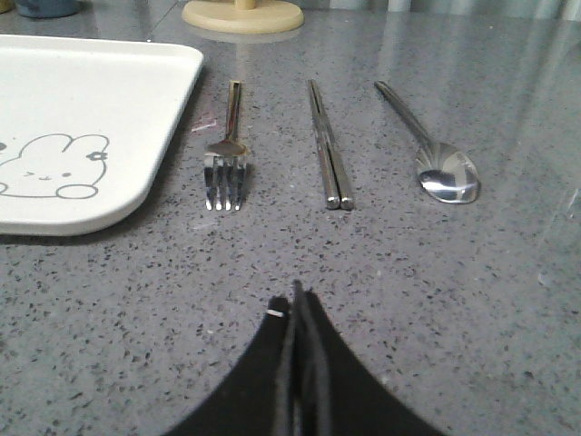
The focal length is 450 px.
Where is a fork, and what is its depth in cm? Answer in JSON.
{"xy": [224, 156], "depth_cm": 24.3}
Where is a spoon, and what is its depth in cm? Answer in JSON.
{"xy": [447, 173], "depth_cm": 27.0}
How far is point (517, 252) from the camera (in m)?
0.217
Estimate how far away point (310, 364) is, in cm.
8.1
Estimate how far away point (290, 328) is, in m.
0.094
